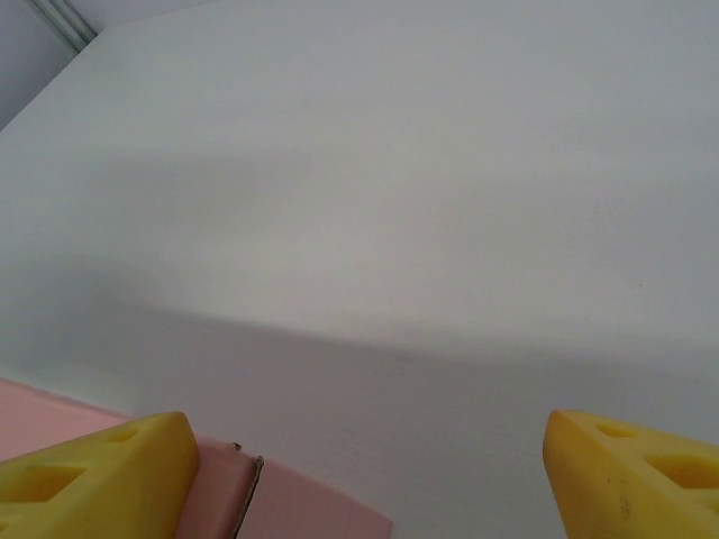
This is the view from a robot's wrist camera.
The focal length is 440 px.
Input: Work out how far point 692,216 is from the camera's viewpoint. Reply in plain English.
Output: It's about 19.4 centimetres away.
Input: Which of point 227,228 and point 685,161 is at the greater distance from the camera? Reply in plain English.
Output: Point 227,228 is further away.
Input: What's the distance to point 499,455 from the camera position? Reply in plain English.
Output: Its depth is about 16.5 centimetres.
